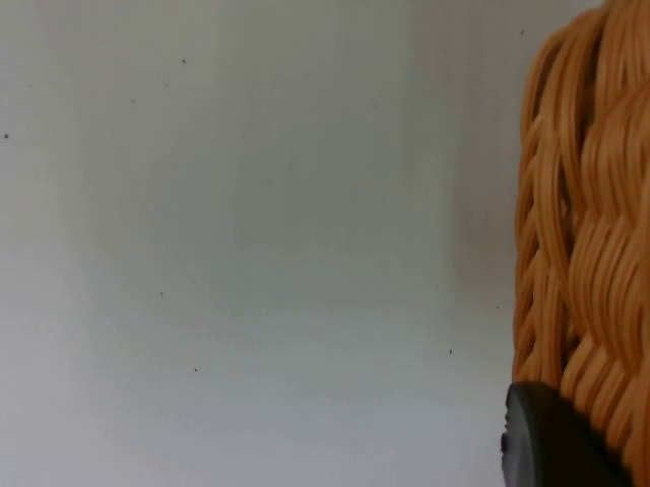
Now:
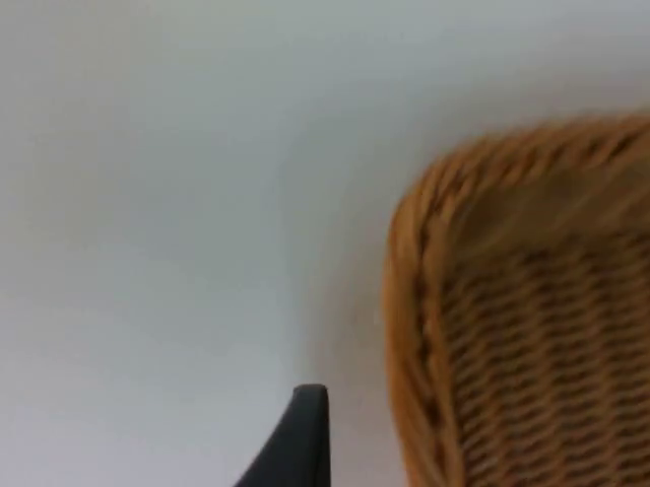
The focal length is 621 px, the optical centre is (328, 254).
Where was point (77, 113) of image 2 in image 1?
out of view
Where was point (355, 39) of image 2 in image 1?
out of view
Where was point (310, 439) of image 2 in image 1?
on the gripper
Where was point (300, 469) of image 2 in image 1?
on the gripper
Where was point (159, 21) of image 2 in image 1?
out of view
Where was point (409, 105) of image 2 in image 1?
out of view
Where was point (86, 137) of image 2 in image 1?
out of view
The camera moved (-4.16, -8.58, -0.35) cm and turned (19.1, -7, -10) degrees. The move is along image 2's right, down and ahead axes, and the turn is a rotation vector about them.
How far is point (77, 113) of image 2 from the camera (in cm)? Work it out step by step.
Match in image 1: out of view, so can't triangulate
Estimated depth ≈ 20.0 cm
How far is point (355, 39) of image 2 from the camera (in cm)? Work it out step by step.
Match in image 1: out of view, so can't triangulate
Estimated depth ≈ 22.3 cm
